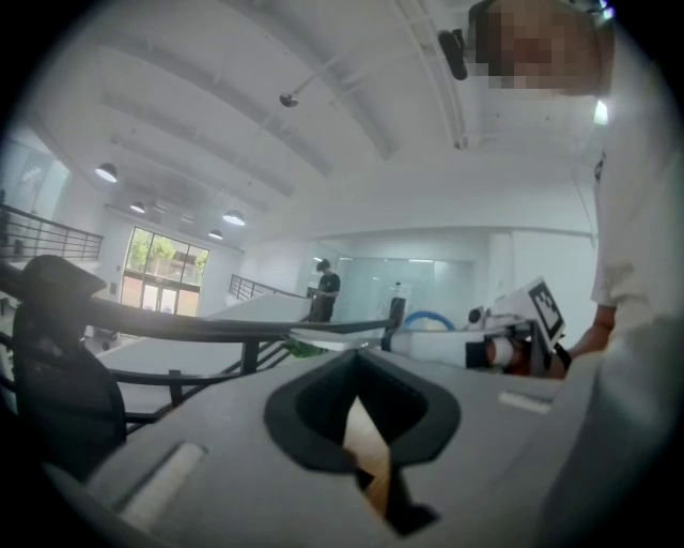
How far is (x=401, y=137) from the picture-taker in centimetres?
206.4

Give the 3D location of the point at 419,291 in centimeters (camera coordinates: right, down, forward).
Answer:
(173.4, 48.1, 383.9)

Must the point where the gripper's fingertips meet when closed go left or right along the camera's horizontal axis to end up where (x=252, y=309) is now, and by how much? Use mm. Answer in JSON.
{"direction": "left", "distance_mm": 1255}

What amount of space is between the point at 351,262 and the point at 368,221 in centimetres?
274.0

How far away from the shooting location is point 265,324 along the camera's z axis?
0.62 metres

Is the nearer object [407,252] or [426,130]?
[426,130]

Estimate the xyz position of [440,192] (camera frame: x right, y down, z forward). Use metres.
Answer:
(1.221, -1.082, 1.878)

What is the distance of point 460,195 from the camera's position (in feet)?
5.61

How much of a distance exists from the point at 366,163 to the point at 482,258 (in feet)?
10.79

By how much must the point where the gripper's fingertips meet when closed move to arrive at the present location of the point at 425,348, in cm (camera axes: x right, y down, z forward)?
(5.2, 0.6, 0.4)

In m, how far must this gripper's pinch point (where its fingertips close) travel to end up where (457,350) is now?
0.08

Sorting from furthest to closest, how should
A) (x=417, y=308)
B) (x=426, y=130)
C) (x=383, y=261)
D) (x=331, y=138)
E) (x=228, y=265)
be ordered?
1. (x=228, y=265)
2. (x=383, y=261)
3. (x=417, y=308)
4. (x=331, y=138)
5. (x=426, y=130)

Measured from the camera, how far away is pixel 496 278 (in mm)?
2226

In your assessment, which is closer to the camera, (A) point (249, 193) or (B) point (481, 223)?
(B) point (481, 223)

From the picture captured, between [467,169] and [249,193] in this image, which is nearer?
[467,169]

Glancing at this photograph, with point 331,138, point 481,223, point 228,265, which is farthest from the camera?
point 228,265

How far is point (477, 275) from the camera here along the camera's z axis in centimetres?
308.2

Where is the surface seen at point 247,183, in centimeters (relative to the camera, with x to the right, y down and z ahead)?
(-276.8, -240.1, 360.8)

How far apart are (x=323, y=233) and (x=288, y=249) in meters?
1.59

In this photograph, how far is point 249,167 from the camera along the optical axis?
3.15 metres

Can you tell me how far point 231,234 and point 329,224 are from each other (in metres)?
4.96

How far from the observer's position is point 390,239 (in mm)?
4417

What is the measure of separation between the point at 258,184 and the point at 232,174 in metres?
0.74

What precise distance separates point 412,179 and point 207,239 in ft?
22.57

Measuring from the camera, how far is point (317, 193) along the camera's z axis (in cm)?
353.5

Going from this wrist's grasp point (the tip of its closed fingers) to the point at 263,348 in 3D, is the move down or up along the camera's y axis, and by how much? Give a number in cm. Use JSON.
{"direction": "down", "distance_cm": 100.4}

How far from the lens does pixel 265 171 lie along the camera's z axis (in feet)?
11.15
